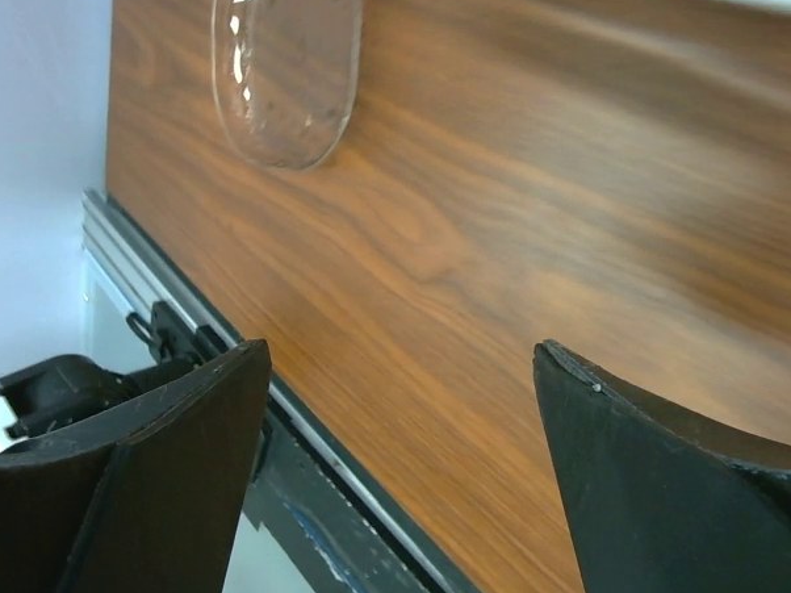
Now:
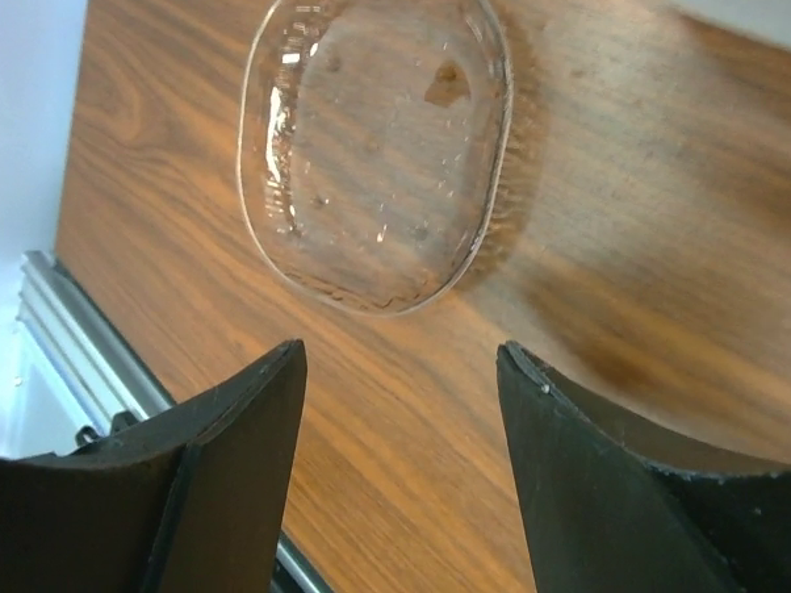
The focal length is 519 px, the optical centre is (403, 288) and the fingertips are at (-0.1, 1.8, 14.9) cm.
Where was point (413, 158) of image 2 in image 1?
[322, 59]
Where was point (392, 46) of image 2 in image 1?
out of view
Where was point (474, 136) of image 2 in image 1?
[354, 36]
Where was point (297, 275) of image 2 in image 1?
[256, 157]
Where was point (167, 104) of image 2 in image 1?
[171, 50]
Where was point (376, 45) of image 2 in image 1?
out of view
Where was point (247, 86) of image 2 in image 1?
[214, 24]
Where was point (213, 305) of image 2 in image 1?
[212, 200]
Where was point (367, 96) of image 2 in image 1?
[292, 20]
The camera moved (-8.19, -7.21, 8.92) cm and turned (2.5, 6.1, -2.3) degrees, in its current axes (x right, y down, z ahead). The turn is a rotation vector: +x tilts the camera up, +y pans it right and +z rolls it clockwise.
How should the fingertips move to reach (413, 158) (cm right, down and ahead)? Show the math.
Same point in image 1: (322, 59)
Lens distortion: small
Without the rotation = (322, 59) rotated by (-2.5, -6.1, 2.3) degrees = (275, 77)
Disparity in x = 275 - 413 = -138 px
Pixels from centre = 275 - 403 = -128 px
Depth = (focal length * move right - pixels from centre * move ahead) / disparity = (519 * (-8.19) - (-128) * 8.92) / (-138) = (-4250.61 - (-1141.76)) / (-138) = -3108.85 / (-138) = 22.5 cm
Right of the camera = (x - centre x) * depth / focal length = (413 - 403) * 22.5 / 519 = 0.4 cm
Down from the camera = (y - centre y) * depth / focal length = (158 - 288) * 22.5 / 519 = -5.6 cm
Offset = (right, down, depth) - fingertips = (0.4, -5.6, 22.5) - (-0.1, 1.8, 14.9) = (0.5, -7.4, 7.6) cm
Between the fingers? no
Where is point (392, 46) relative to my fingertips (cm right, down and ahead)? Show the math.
Same point in image 1: out of view, so can't triangulate
Estimated depth: about 22.1 cm
Right of the camera = (x - centre x) * depth / focal length = (392 - 403) * 22.1 / 519 = -0.5 cm
Down from the camera = (y - centre y) * depth / focal length = (46 - 288) * 22.1 / 519 = -10.3 cm
Offset = (right, down, depth) - fingertips = (-0.5, -10.3, 22.1) - (-0.1, 1.8, 14.9) = (-0.4, -12.1, 7.2) cm
Between the fingers? no
